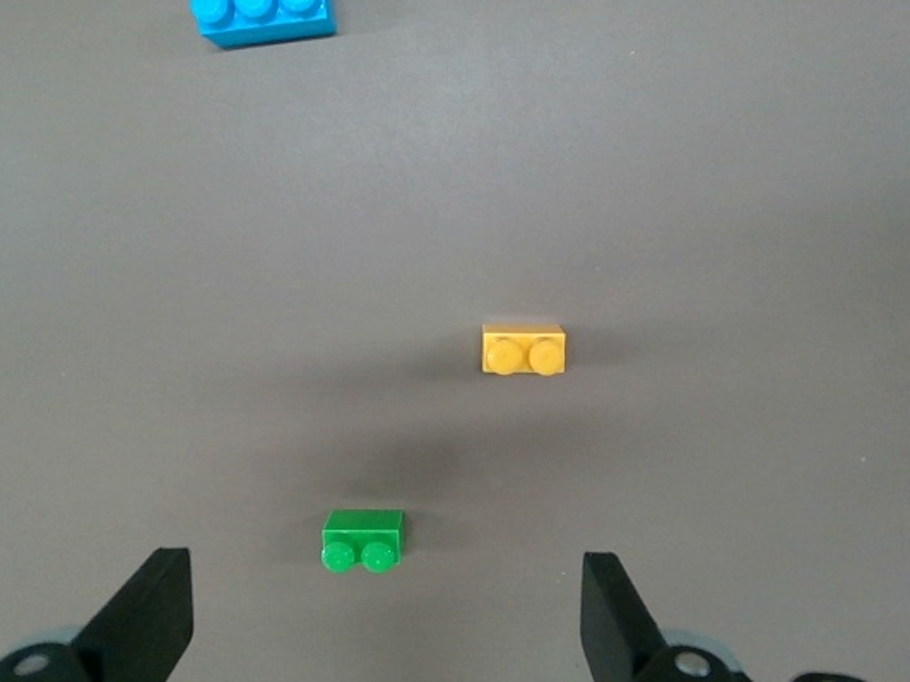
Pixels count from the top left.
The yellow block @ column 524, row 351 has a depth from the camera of 19.8 in.
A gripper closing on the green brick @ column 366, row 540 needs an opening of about 2.6 in.
